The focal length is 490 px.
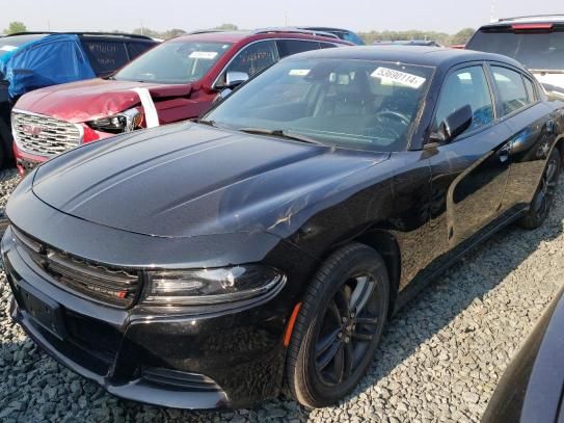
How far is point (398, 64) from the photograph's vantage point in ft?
10.1

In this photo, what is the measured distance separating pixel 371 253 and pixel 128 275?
3.53 feet

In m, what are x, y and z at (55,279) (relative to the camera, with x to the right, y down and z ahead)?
(-0.93, 0.28, 2.06)

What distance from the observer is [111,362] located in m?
1.94

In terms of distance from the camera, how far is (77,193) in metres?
2.21

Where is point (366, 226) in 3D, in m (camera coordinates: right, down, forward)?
(0.38, 0.07, 2.23)

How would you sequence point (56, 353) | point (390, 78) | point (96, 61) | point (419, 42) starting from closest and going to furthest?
point (56, 353) < point (390, 78) < point (96, 61) < point (419, 42)

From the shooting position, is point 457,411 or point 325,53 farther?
point 325,53

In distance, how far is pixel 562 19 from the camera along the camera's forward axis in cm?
624

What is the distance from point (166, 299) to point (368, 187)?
3.36ft

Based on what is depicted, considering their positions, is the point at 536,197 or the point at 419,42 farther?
the point at 419,42

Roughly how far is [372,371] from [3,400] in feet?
5.95

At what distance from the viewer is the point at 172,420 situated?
7.39 feet

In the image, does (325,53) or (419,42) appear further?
(419,42)

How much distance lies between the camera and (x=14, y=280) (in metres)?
2.30

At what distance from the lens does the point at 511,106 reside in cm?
378

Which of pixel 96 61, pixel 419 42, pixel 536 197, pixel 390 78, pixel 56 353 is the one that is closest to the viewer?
pixel 56 353

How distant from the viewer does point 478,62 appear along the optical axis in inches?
137

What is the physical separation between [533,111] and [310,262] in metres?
3.06

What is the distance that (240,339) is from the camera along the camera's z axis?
182 cm

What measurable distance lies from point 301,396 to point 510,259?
258 centimetres

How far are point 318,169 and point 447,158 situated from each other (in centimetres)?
89

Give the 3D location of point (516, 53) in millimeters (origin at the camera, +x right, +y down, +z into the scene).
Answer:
(3125, -2101, 6486)
